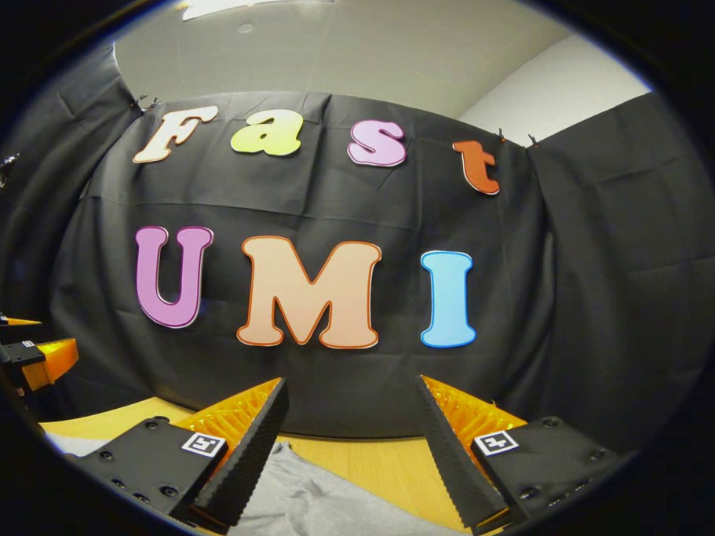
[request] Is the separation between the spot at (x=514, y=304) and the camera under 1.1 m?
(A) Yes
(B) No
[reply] (A)
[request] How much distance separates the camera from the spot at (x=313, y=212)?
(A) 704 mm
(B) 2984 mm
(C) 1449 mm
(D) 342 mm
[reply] (A)
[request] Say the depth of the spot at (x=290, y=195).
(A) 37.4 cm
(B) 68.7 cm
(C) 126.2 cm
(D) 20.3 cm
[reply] (B)
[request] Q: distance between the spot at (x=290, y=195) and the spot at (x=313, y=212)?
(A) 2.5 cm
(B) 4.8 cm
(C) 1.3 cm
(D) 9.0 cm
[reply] (D)
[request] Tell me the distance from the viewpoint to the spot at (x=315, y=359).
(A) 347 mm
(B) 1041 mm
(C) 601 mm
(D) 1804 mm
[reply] (C)
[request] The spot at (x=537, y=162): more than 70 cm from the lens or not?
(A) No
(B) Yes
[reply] (B)
